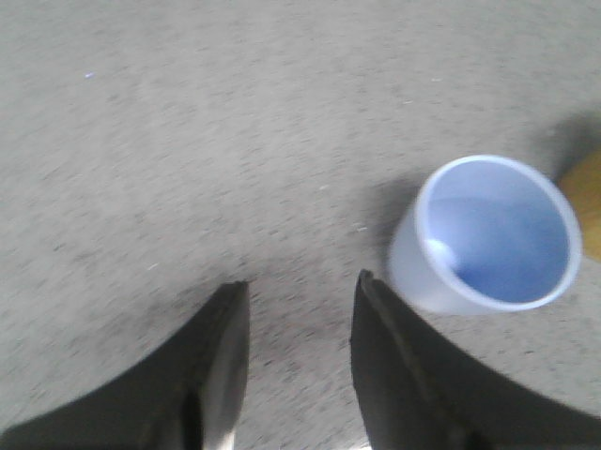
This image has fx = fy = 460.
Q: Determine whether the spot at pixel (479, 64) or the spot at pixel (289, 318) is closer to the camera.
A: the spot at pixel (289, 318)
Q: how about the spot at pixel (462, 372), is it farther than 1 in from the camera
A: yes
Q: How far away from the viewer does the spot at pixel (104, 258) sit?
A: 12.1 in
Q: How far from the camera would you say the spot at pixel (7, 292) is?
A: 11.6 in
